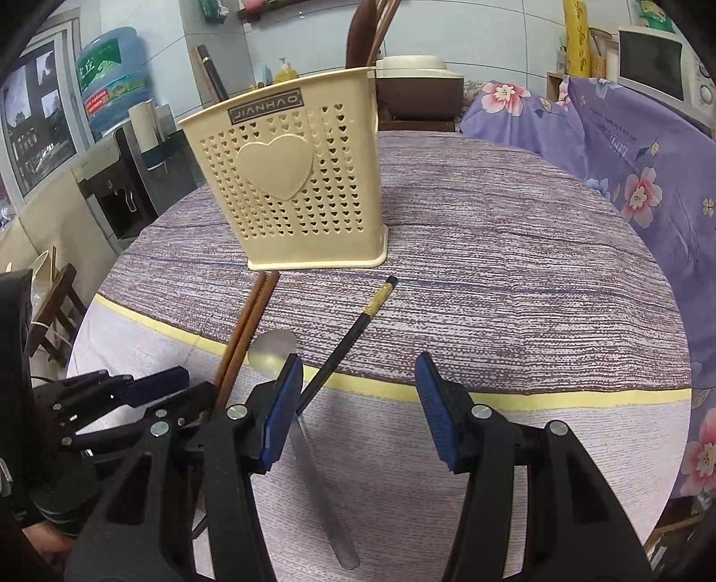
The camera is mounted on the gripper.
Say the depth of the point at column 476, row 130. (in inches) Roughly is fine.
23 in
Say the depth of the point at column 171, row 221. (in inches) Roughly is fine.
15 in
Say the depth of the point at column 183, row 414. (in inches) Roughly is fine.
5 in
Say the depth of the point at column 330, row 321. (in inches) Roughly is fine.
8 in
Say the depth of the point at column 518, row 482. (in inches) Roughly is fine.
4 in
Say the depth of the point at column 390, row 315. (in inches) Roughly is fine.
8 in
